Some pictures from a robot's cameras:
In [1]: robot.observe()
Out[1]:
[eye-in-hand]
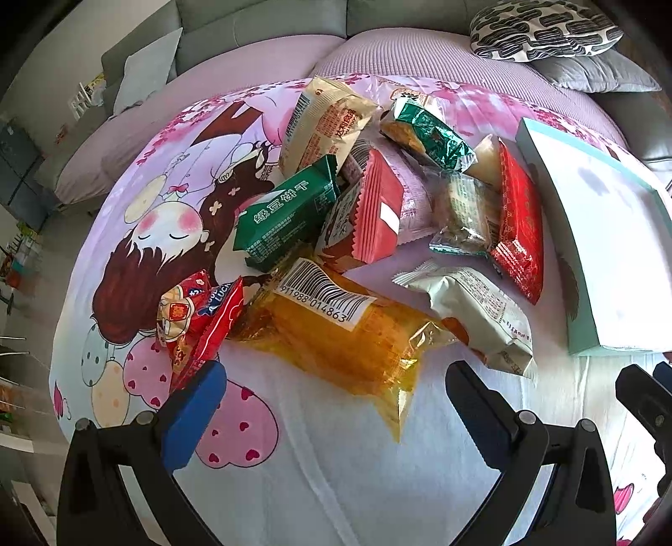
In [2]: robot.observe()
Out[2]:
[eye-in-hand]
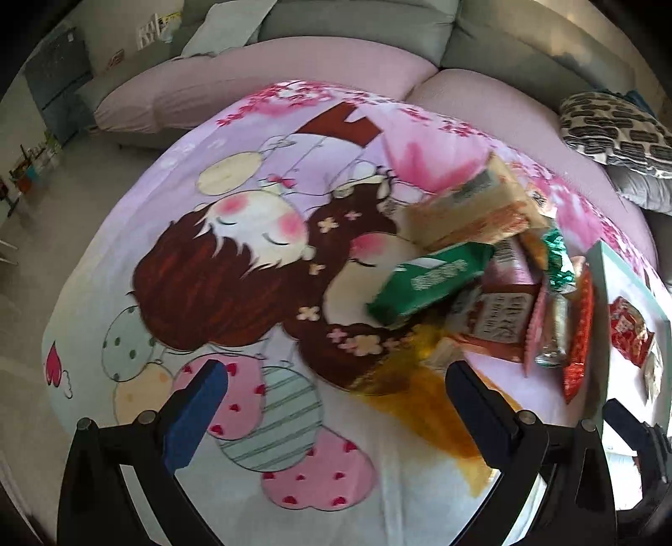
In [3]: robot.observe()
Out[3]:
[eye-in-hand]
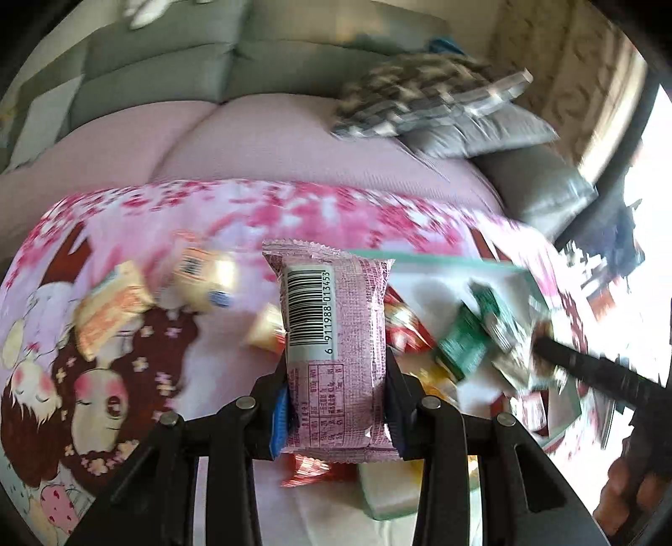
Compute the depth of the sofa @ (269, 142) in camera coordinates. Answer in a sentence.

Relative to the camera, the sofa @ (269, 142) sits at a depth of 401 mm.

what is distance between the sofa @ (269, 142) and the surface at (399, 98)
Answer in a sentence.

Measured point to point, the sofa @ (269, 142) and the surface at (399, 98) are 264 mm apart.

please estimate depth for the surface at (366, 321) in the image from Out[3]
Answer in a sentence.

Relative to the camera, the surface at (366, 321) in the image from Out[3] sits at a depth of 104 mm.

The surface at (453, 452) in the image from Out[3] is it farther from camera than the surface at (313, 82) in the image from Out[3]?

No.

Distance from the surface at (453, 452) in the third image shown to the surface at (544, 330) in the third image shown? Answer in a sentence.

A straight line from the surface at (544, 330) in the third image shown to the surface at (453, 452) in the third image shown would be 147 mm long.

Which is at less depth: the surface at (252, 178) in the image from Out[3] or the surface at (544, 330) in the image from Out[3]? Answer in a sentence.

Comparing the surface at (252, 178) in the image from Out[3] and the surface at (544, 330) in the image from Out[3], the smaller distance from the camera belongs to the surface at (544, 330) in the image from Out[3].

